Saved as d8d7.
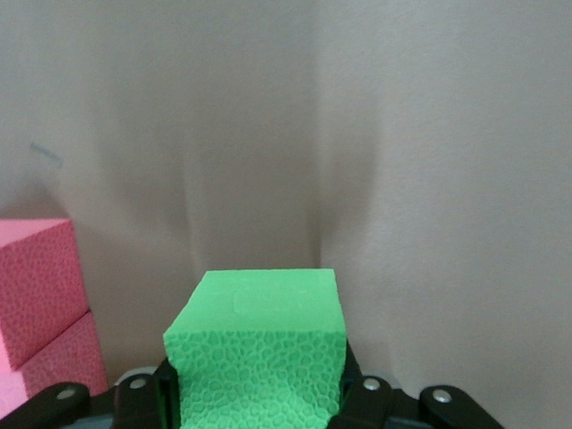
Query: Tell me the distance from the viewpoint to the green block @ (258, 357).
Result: Its depth is about 11.8 cm.
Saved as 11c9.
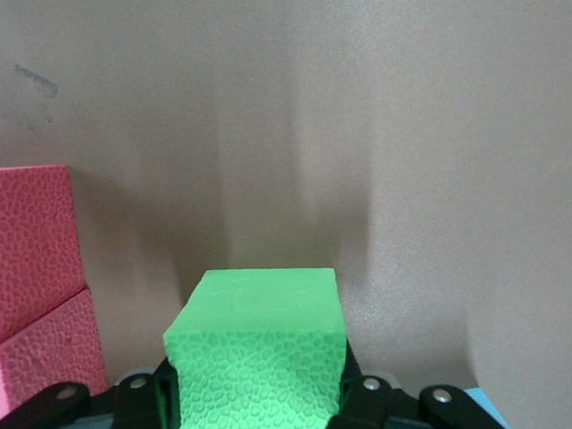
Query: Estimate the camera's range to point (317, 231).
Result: 17.2 cm or so.
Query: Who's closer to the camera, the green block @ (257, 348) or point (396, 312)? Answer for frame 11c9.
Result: The green block @ (257, 348) sits closer.
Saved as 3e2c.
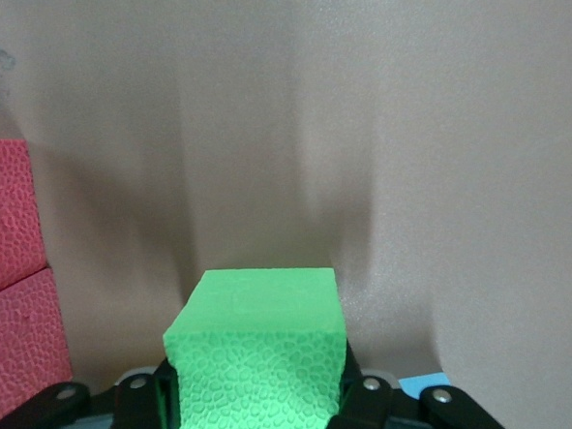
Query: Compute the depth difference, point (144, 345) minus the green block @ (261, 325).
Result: 6.5 cm behind.
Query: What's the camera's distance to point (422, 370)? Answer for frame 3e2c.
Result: Approximately 18.4 cm.
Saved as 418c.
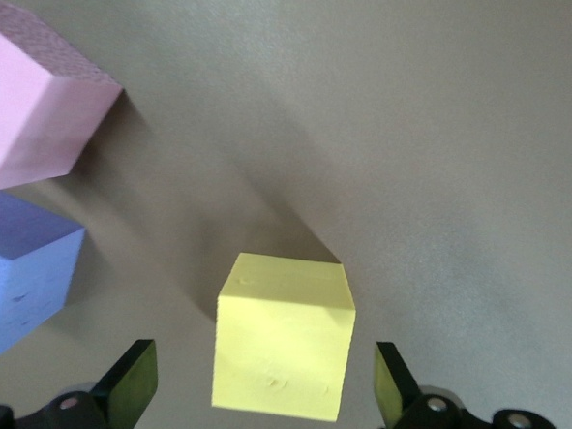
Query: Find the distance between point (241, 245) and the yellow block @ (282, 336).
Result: It comes to 7.1 cm.
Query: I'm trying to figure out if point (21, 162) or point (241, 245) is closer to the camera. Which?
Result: The closer one is point (21, 162).
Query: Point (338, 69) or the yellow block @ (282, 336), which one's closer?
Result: The yellow block @ (282, 336) is in front.
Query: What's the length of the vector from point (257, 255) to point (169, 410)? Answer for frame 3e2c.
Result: 7.4 cm or so.
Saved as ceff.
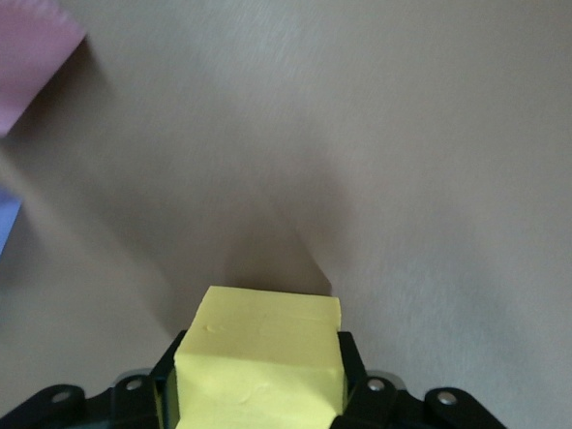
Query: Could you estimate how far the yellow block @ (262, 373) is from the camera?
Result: It's roughly 12.5 cm from the lens.
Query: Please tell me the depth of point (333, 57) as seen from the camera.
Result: About 16.5 cm from the camera.
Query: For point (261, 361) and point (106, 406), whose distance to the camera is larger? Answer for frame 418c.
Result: Point (261, 361), by depth.
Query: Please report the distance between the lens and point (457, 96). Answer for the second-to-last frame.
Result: Close to 20.0 cm.
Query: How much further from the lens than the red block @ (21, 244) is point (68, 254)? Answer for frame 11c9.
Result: My estimate is 2.7 cm.
